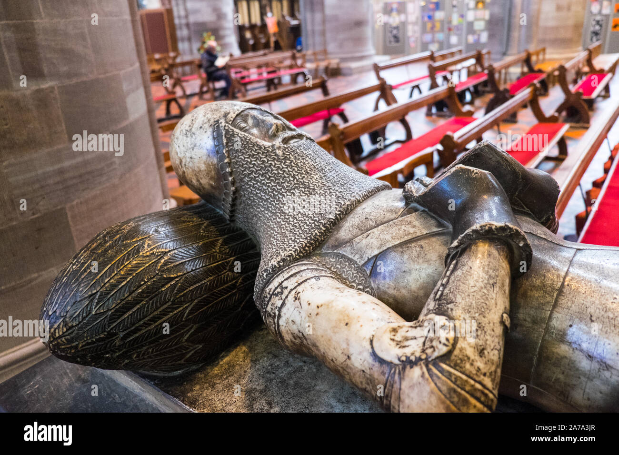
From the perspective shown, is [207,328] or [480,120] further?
[480,120]

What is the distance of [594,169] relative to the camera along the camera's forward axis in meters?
5.12

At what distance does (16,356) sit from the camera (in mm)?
2604

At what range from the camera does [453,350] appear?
1.08 meters

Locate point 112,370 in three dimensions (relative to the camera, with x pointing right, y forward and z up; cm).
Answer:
(-81, 198, -59)

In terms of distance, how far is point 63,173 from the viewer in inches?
104

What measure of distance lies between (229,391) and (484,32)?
1362 cm

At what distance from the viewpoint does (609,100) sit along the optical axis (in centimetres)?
860

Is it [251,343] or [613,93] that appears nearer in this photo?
[251,343]

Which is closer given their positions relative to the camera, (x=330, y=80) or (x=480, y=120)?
(x=480, y=120)

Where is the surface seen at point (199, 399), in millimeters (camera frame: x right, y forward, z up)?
(-399, 1737, -621)

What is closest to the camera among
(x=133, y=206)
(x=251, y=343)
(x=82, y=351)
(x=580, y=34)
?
(x=82, y=351)

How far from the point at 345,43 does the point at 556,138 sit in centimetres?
919

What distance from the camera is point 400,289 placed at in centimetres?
146

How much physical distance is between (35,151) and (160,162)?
1301 millimetres

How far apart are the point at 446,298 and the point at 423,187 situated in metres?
0.51

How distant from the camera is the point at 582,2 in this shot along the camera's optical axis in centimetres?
1124

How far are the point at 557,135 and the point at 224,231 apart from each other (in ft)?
14.3

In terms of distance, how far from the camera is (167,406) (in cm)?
184

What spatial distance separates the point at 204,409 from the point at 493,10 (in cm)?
1333

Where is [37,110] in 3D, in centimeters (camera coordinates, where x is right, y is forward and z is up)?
(-140, 247, 60)

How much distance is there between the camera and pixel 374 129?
15.0 feet

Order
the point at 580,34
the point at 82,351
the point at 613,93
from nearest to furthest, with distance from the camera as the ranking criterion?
1. the point at 82,351
2. the point at 613,93
3. the point at 580,34
